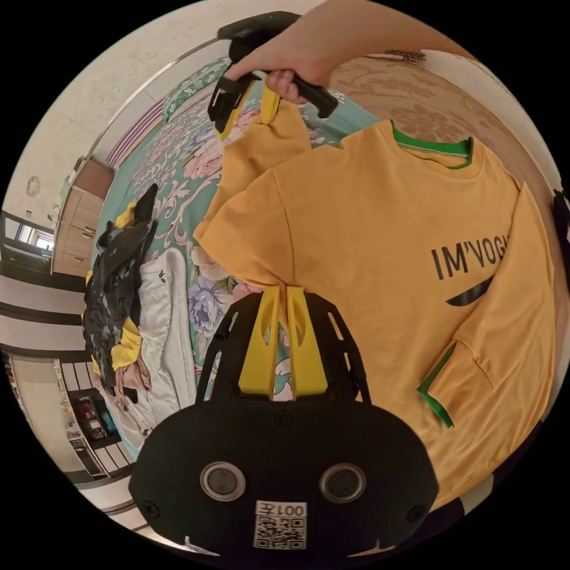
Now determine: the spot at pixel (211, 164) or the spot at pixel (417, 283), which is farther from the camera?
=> The spot at pixel (211, 164)
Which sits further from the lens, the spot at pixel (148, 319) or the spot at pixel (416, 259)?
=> The spot at pixel (148, 319)
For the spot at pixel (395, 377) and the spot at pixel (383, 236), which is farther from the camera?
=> The spot at pixel (383, 236)
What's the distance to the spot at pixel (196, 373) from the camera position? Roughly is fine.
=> 0.17 meters
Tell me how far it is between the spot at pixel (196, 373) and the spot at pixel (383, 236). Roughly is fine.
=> 0.26 meters
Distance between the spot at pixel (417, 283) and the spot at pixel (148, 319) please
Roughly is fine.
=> 0.35 meters
